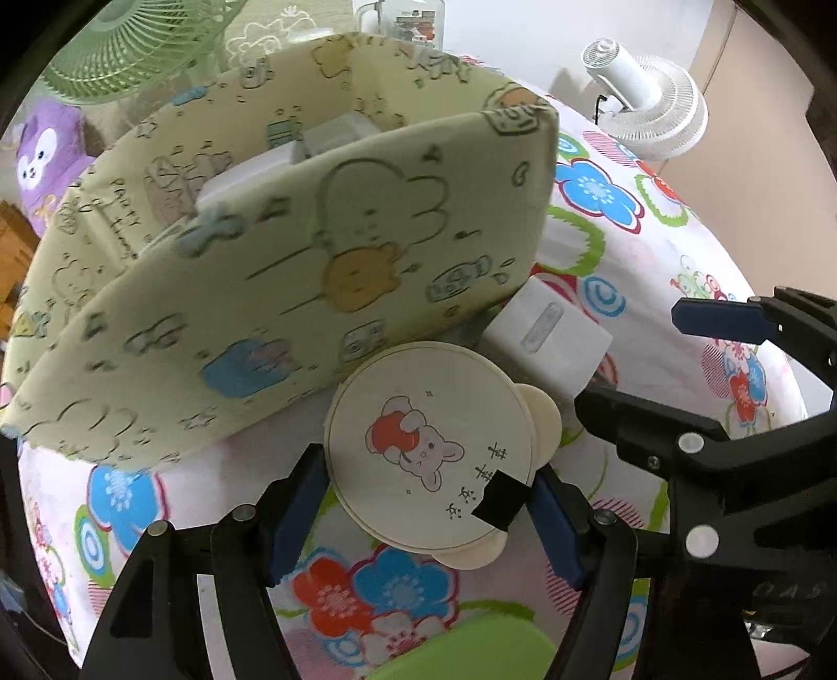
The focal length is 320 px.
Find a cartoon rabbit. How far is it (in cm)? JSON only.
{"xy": [402, 435], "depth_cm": 10.5}
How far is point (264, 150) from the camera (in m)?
0.142
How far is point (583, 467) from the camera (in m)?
0.126
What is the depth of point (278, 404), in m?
0.117
